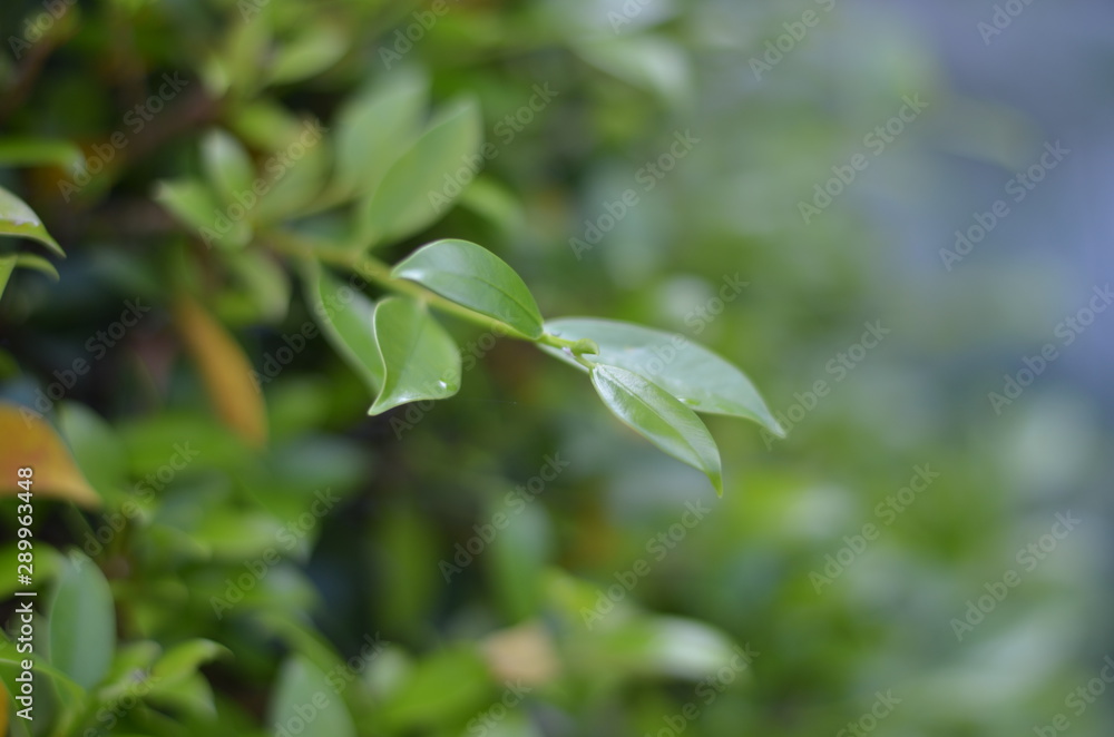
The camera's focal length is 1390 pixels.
(1) Need depth of the leaf stem at (384, 277) from the camera. Use a full sentence.
Solution: The camera is separated from the leaf stem at (384, 277) by 10.8 in.
(2) Give me the range from the camera to the orange leaf at (223, 371). Use a full sentence.
Solution: The range from the camera to the orange leaf at (223, 371) is 12.7 in.
(3) Of pixel (686, 499) and the green leaf at (668, 366), which is a longer way from the camera? Use a full sentence.
Solution: Of pixel (686, 499) and the green leaf at (668, 366), the more distant from the viewpoint is pixel (686, 499).
(4) Depth of pixel (680, 481) from the viewer? Use a full sentence.
Solution: Pixel (680, 481) has a depth from the camera of 16.5 in.
(5) In this image, is pixel (71, 424) over 5 in away from the camera? Answer yes or no.
Solution: Yes.
(6) What's the depth to pixel (119, 387)? Use a full sentence.
Solution: From where the picture was taken, pixel (119, 387) is about 13.3 in away.
